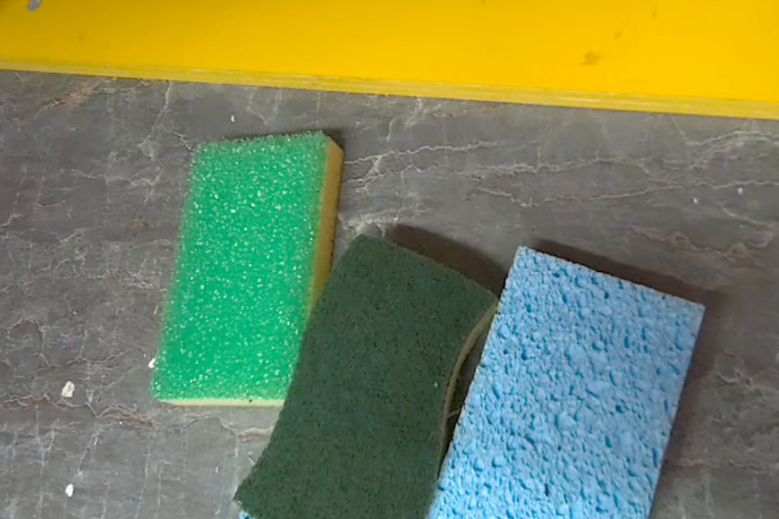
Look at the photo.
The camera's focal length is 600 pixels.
> Work out how far the dark scourer at [367, 406] is from the green-topped sponge at [246, 268].
A: 2.7 centimetres
B: 8.5 centimetres
C: 4.8 centimetres
B
> What is the maximum extent of the green-topped sponge?
A: 11.5 centimetres
B: 6.0 centimetres
C: 22.2 centimetres
D: 42.9 centimetres
A
> depth check: the green-topped sponge vs the dark scourer, which is farther
A: the green-topped sponge
B: the dark scourer
A
